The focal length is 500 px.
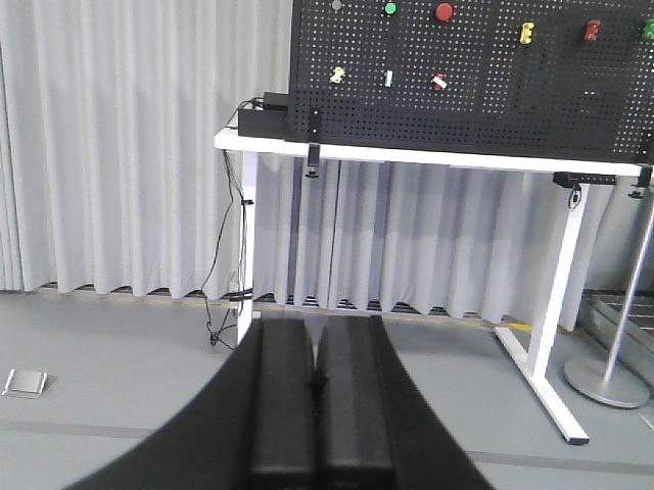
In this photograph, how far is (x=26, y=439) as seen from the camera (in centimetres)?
135.2

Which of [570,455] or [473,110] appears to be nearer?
[473,110]

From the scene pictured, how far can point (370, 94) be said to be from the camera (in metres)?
1.269

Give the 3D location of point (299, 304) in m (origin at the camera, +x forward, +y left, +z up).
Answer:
(2.191, 0.067, -0.356)

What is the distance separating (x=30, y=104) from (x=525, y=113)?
1.768m

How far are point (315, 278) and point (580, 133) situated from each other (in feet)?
3.942

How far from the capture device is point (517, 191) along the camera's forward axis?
2038 mm

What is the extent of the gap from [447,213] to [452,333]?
50.6cm

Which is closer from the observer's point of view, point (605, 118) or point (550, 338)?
point (605, 118)

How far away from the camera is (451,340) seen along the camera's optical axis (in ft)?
6.806

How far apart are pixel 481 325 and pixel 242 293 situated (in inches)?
43.92

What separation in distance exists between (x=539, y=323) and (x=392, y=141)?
940mm

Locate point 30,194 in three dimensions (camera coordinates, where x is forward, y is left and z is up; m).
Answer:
(2.022, 1.136, 0.114)

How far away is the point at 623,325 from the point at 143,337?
172.1 cm

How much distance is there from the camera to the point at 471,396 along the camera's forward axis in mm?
1721

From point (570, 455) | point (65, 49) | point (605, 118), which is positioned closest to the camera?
point (605, 118)

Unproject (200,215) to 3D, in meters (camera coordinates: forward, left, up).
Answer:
(2.106, 0.479, 0.030)

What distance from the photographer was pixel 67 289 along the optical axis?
2137 millimetres

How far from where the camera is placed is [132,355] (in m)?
1.772

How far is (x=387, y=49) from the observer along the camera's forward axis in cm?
123.8

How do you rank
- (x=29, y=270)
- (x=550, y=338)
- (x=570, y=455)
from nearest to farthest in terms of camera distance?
(x=570, y=455) → (x=550, y=338) → (x=29, y=270)

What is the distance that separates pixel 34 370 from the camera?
164.4cm

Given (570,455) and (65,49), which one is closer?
(570,455)
